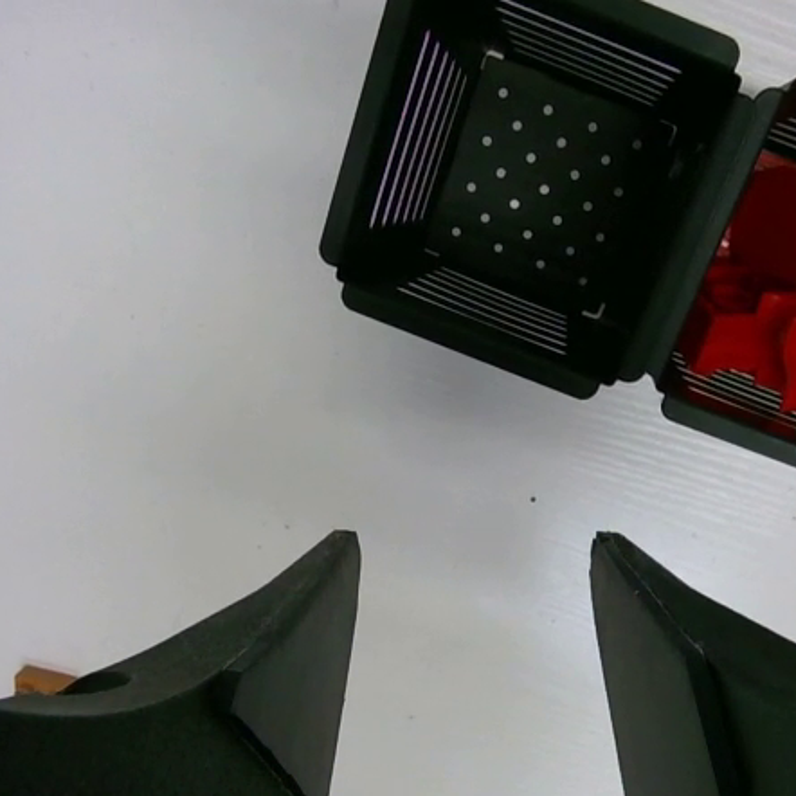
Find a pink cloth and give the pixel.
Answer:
not in this picture
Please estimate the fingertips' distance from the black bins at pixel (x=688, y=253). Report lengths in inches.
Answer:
3.3
